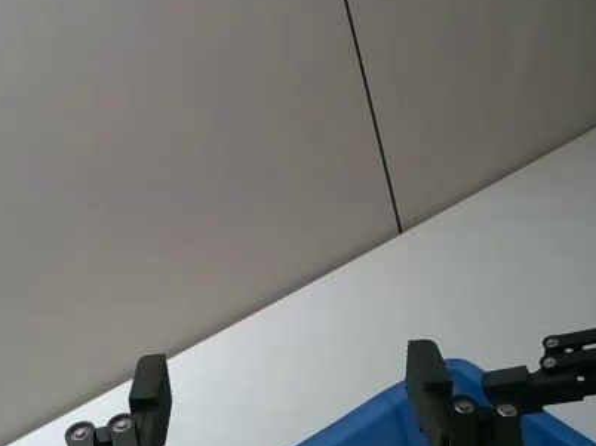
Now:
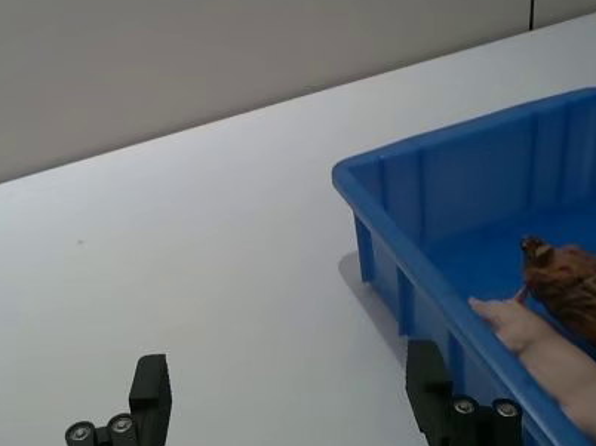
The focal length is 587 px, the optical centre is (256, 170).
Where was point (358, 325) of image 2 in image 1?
out of view
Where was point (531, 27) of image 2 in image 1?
[400, 229]
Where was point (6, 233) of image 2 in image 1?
out of view
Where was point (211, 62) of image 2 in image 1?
[81, 338]
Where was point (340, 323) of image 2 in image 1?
out of view
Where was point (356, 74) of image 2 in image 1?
[237, 313]
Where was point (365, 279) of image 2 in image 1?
out of view
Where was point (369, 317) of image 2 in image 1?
out of view
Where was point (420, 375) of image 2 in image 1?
on the gripper
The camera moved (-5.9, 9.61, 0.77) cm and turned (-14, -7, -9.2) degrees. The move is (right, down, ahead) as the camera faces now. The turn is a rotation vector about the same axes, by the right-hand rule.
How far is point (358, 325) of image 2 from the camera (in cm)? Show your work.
Match in image 1: out of view, so can't triangulate
Estimated depth: about 31.6 cm
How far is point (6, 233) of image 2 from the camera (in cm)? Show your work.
Match in image 1: out of view, so can't triangulate
Estimated depth: about 43.3 cm
